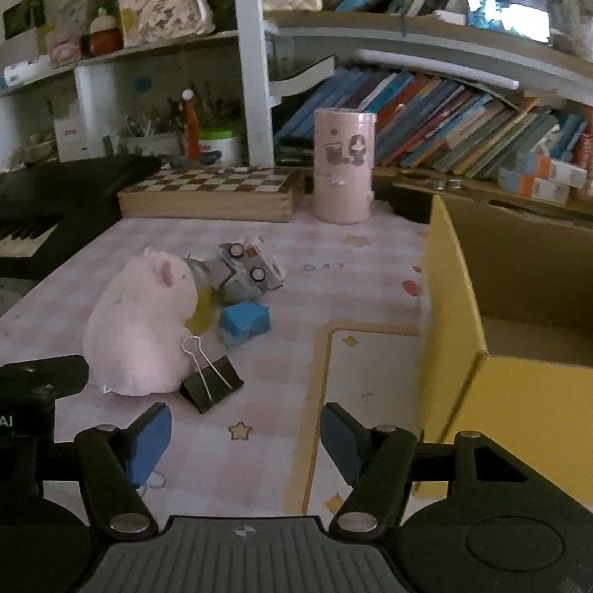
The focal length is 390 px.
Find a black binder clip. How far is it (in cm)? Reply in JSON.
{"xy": [212, 384], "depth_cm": 28.2}
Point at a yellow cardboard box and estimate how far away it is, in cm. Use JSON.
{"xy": [548, 344], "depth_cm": 29.1}
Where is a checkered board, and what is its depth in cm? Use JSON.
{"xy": [252, 178], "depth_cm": 59.5}
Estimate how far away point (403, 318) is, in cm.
34.9
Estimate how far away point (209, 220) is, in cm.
57.7
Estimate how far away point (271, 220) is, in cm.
55.0
